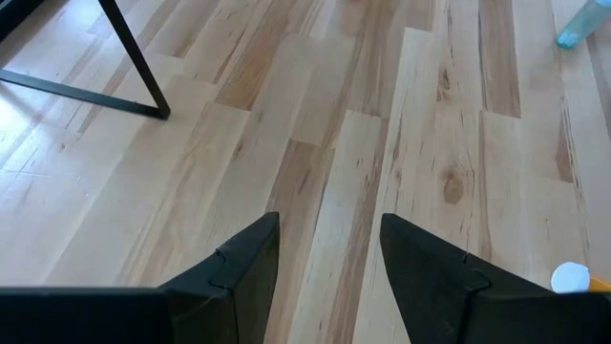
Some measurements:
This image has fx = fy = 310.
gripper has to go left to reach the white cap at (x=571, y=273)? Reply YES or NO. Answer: NO
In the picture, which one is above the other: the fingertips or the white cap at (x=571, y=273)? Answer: In the picture, the fingertips are above the white cap at (x=571, y=273).
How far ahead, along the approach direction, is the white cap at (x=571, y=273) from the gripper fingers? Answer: The white cap at (x=571, y=273): 93 mm.
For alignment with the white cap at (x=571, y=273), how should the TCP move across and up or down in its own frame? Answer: It's 185 mm right and 91 mm down.
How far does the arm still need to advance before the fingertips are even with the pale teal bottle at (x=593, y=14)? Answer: Still 272 mm.
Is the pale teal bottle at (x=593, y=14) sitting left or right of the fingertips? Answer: right
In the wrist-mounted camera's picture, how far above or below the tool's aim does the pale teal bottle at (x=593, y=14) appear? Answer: Around 104 mm up, I think.
